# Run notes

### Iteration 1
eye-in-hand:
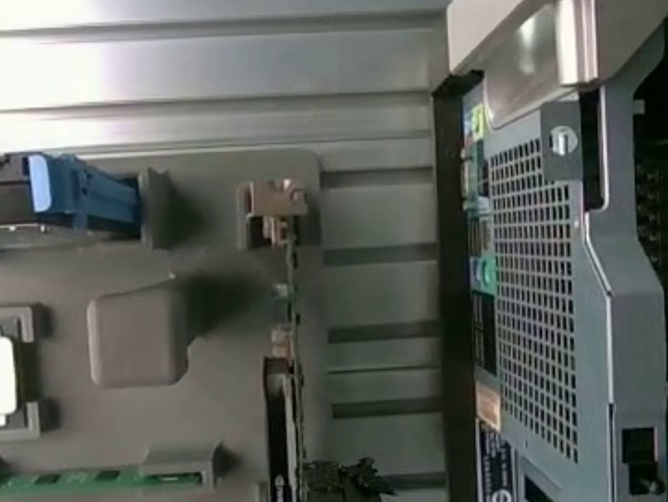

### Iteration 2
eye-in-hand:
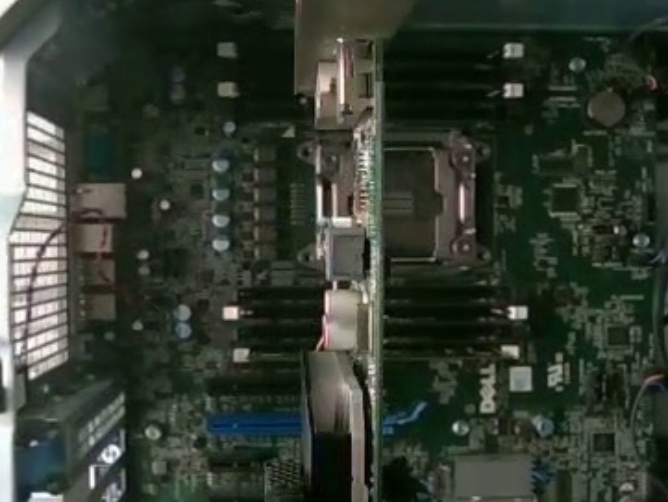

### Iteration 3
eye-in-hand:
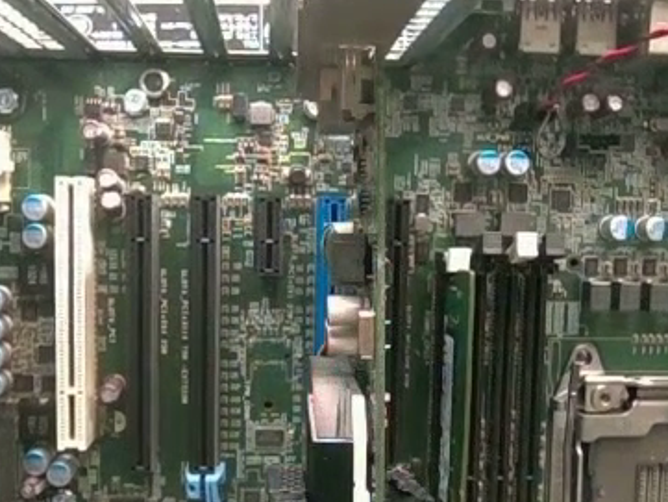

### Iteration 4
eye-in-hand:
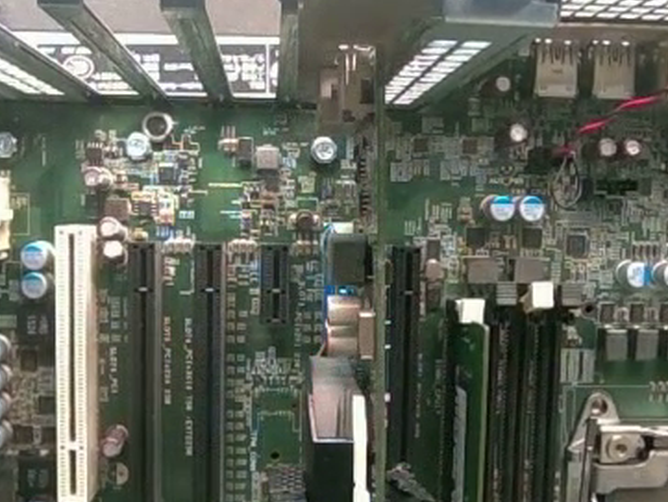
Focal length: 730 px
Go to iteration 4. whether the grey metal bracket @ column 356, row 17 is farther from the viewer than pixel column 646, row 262 no
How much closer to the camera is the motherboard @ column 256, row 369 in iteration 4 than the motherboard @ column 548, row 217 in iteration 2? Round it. 6 inches
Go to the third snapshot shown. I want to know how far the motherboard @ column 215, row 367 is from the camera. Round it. 9 inches
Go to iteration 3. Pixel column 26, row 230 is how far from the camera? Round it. 9 inches
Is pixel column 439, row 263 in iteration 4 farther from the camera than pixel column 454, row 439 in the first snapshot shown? no
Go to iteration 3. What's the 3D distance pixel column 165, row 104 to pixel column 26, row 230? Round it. 2 inches
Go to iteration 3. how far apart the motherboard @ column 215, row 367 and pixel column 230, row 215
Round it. 2 inches
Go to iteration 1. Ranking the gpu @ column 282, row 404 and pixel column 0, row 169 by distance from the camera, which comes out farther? the gpu @ column 282, row 404
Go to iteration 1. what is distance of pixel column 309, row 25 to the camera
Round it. 15 inches
